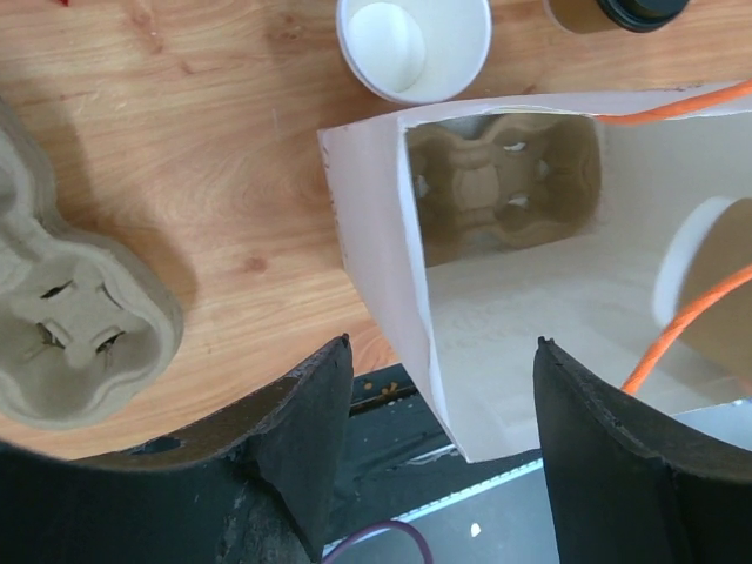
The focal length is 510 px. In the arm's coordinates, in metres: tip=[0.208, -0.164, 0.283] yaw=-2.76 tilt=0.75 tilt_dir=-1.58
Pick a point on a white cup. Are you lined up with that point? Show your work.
White cup: pixel (415, 41)
Where the gripper would land if lowered straight down: (325, 239)
Gap right in the picture ≈ 0.064 m
Gap up in the picture ≈ 0.146 m
Picture right, in the arm's axes = (cos(yaw), sin(yaw)) = (cos(-2.76), sin(-2.76)) = (-0.928, -0.372)
Picture up, in the arm's axes = (-sin(yaw), cos(yaw)) = (0.372, -0.928)
Move = gap right × picture right + gap up × picture up = 0.064 × (-0.928, -0.372) + 0.146 × (0.372, -0.928) = (-0.005, -0.159) m
Goal = tip + move = (0.208, -0.164) + (-0.005, -0.159) = (0.203, -0.323) m
Distance to move = √((-0.005)² + (-0.159)²) = 0.159 m
Lined up (within 0.02 m)? 0.159 ≥ 0.02, so no
